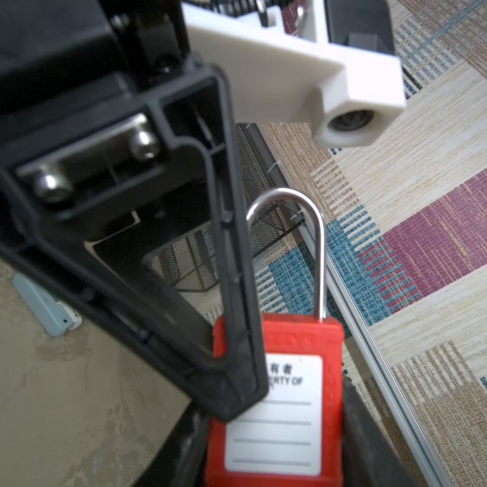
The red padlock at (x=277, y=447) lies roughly 0.020 metres from the fingertips.
